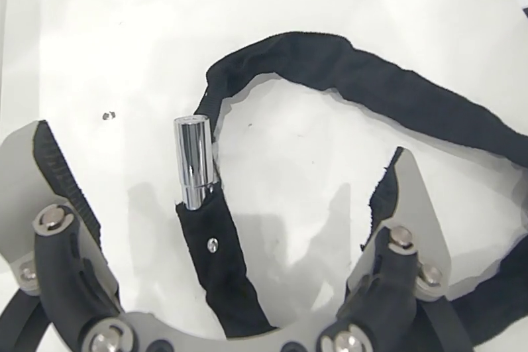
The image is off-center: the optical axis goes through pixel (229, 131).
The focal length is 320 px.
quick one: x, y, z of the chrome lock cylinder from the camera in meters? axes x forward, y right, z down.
(0.164, -0.019, 0.016)
